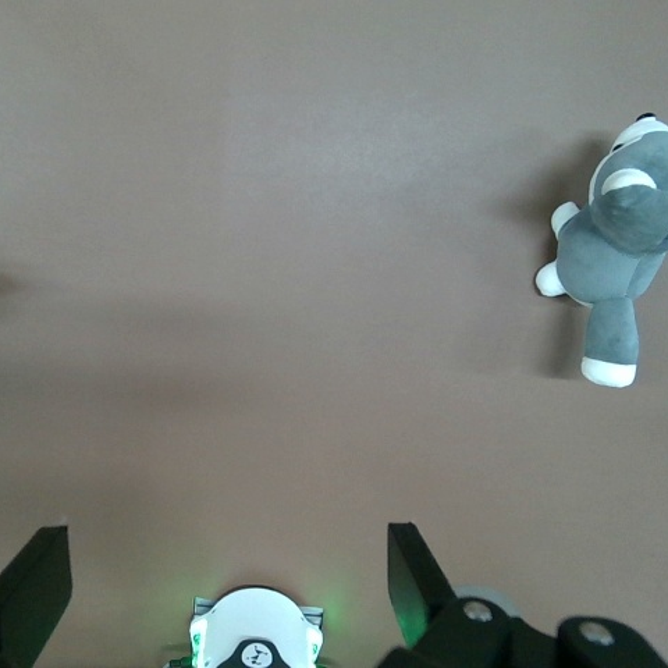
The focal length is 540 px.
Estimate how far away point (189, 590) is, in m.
0.758
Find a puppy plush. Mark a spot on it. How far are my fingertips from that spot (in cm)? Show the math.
Where the fingertips would meet: pixel (229, 532), depth ~ 16.4 cm
Puppy plush: pixel (646, 209), depth ~ 49.7 cm
Forward = object depth - fingertip depth = 49.7 - 16.4 = 33.3 cm
Right of the fingertips ~ 36.6 cm
Down from the fingertips ~ -17.8 cm
Straight-line distance = sqrt(forward**2 + right**2 + down**2) = sqrt(33.3**2 + 36.6**2 + (-17.8)**2) = 52.6 cm
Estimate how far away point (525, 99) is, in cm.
61.5
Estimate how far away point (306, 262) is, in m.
0.658
